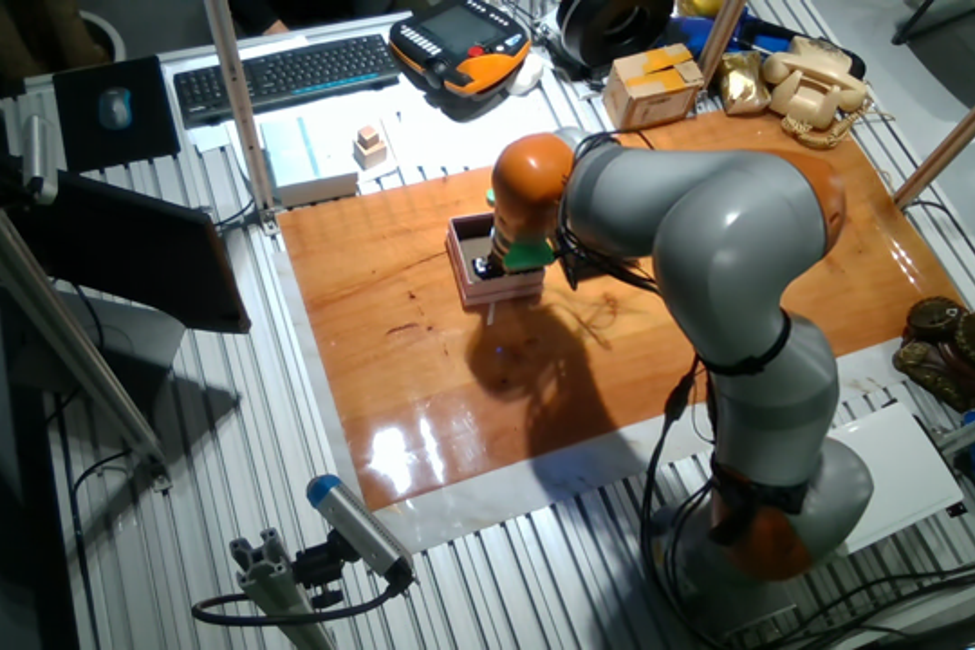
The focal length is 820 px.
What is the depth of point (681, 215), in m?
0.81
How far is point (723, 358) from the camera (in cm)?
85.9
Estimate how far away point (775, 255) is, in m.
0.79
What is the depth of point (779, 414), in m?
0.89
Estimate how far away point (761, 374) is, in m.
0.86
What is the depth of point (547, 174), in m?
1.09
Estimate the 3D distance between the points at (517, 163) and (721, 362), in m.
0.40
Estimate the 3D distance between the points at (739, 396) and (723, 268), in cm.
18.5
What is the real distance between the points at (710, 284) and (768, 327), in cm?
9.0
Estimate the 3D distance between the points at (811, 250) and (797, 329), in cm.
9.3
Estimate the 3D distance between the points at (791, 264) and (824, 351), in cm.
13.4
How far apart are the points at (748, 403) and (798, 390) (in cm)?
5.4
